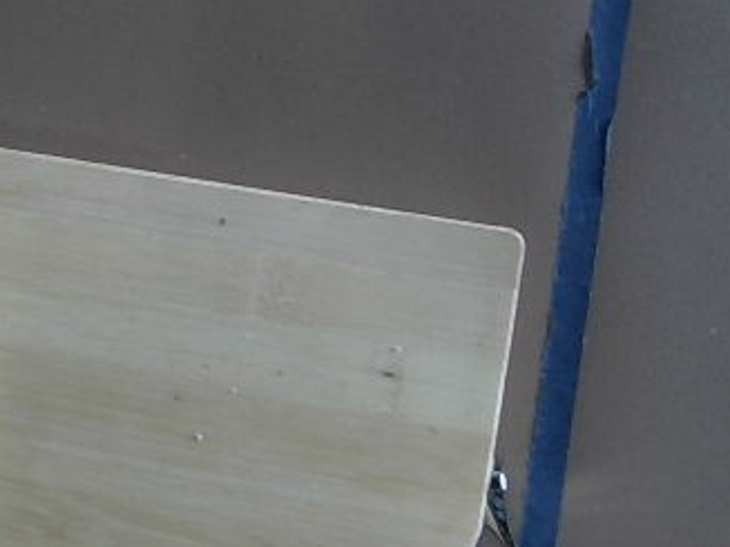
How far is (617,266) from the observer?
0.978ft

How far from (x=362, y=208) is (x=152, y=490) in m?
0.099

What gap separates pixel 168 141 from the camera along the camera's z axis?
299 millimetres

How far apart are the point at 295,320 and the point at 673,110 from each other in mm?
120

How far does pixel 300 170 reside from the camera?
0.976 feet

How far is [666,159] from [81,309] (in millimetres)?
170

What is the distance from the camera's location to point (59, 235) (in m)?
0.289

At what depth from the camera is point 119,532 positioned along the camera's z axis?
0.955 feet

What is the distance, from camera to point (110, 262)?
289 mm

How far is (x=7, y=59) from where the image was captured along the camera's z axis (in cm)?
30.0

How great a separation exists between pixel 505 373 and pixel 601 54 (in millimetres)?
94

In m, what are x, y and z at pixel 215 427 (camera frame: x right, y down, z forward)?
(-0.042, 0.043, 0.289)

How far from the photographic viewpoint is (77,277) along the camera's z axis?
0.289m

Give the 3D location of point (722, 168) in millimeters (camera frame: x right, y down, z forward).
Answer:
(98, -29, 295)

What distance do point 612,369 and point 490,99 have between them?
8.4 cm

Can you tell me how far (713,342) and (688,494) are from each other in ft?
0.142

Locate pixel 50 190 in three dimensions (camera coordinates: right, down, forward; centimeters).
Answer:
(-9.1, -2.4, 28.9)

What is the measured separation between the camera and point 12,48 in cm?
30.0
